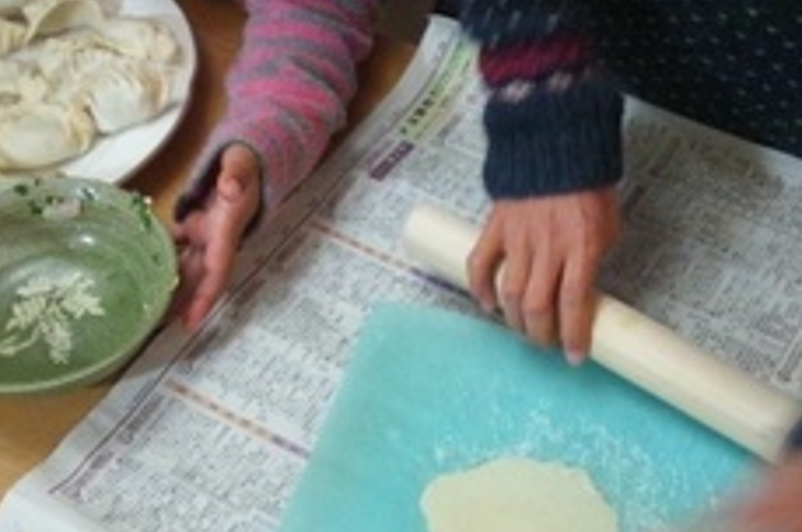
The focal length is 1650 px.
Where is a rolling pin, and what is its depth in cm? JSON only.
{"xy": [635, 348], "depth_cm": 86.4}
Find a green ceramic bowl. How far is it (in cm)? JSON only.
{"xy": [36, 288], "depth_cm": 94.2}
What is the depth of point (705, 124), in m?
1.015
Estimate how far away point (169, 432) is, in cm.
89.1
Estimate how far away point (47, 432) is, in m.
0.894
